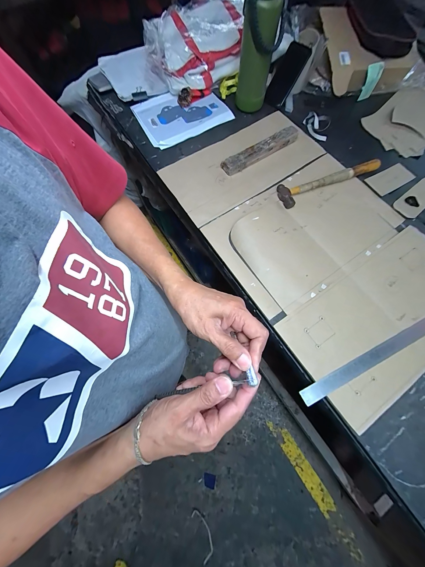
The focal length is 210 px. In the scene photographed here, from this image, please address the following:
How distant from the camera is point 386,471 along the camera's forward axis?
0.413 m

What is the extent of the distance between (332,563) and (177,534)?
791 mm

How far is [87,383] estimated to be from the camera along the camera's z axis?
216mm

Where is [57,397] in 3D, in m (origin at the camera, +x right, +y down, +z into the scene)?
(-0.141, 0.103, 0.192)

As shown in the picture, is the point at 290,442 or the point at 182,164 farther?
the point at 290,442

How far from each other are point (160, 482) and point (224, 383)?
4.484 ft

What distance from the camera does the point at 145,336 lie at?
26.5 cm

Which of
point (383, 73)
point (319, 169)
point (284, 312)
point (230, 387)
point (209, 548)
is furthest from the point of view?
point (209, 548)

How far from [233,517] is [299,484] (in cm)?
38.3

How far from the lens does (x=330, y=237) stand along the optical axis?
1.839 feet

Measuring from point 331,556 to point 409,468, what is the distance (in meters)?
1.229

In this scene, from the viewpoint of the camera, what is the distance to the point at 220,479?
1149 millimetres

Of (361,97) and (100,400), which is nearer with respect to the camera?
(100,400)

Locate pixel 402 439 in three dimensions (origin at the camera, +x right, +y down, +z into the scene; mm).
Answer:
(380, 314, 428)

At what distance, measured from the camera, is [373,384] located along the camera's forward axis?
1.501 feet

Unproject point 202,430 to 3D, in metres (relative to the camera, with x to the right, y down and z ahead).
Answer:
(-0.011, 0.156, 0.225)

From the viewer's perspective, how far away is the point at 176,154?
667mm

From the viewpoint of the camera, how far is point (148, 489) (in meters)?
1.120

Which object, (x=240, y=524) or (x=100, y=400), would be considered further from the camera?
(x=240, y=524)

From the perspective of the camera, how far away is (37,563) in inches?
40.50

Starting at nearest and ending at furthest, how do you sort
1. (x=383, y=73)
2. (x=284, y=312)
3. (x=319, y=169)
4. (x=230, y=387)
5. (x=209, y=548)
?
(x=230, y=387) → (x=284, y=312) → (x=319, y=169) → (x=383, y=73) → (x=209, y=548)

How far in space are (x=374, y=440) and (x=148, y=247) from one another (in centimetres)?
57.1

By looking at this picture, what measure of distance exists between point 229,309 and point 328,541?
1.629m
